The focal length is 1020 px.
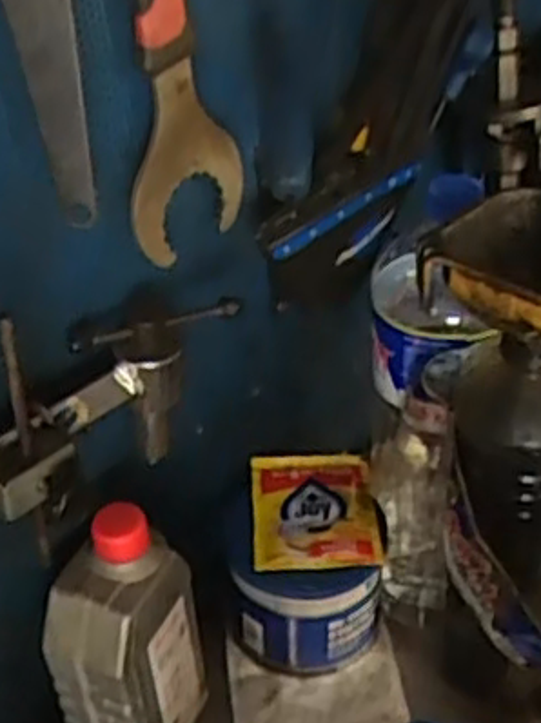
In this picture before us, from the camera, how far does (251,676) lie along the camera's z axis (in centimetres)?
67.3

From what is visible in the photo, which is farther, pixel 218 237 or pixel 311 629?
pixel 311 629

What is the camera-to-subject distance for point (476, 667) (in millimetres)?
660

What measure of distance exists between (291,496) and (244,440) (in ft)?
0.160

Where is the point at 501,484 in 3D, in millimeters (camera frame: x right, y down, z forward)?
(121, 64, 539)

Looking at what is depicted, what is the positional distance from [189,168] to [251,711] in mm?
345

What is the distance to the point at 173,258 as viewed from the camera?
0.539 m

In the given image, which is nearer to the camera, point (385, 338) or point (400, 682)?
point (385, 338)

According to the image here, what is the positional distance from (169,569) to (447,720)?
22.0 centimetres

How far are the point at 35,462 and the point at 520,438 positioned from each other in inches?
9.43

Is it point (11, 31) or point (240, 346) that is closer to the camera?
point (11, 31)

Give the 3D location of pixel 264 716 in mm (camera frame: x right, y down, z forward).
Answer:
(-4, 226, 644)

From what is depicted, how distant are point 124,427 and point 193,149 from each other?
0.507ft

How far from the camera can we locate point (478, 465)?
53.8 centimetres

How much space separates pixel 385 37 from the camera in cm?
53.6

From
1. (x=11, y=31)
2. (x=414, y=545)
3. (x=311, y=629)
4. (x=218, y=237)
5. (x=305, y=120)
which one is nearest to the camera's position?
(x=11, y=31)

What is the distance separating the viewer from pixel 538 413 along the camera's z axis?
1.703ft

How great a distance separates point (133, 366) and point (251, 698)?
260 millimetres

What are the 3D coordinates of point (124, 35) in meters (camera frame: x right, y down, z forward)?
(-0.068, -0.150, 0.472)

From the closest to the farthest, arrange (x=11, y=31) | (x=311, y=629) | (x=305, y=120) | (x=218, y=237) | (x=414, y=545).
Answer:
(x=11, y=31) → (x=305, y=120) → (x=218, y=237) → (x=311, y=629) → (x=414, y=545)

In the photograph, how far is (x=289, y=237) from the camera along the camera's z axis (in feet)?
1.884

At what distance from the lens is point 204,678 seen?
0.630 metres

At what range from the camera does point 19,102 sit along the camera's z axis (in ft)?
1.459
